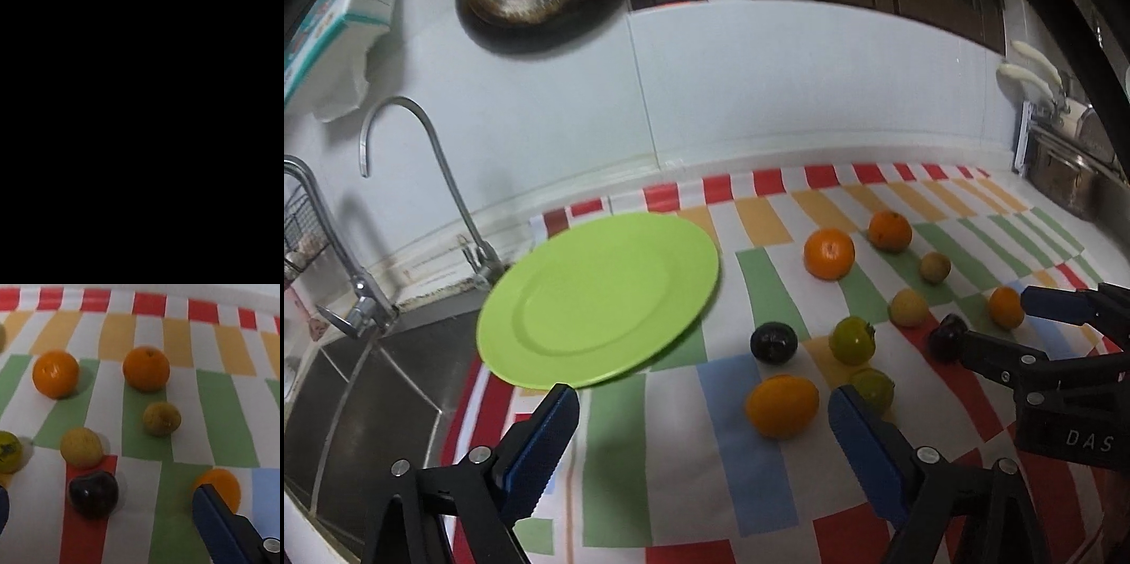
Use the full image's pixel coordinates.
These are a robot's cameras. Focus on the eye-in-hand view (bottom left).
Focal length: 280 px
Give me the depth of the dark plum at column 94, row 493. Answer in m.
0.155 metres
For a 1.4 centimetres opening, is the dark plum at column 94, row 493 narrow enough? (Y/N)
N
